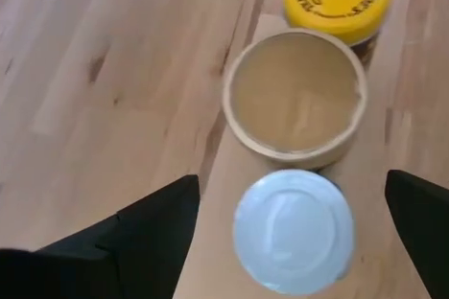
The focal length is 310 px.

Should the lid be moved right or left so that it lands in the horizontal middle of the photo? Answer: left
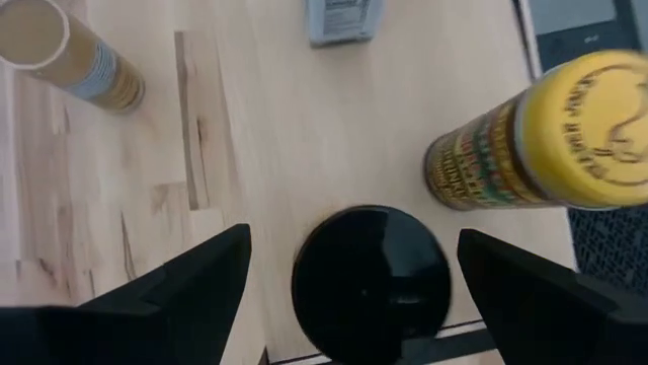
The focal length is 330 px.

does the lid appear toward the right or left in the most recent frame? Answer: right
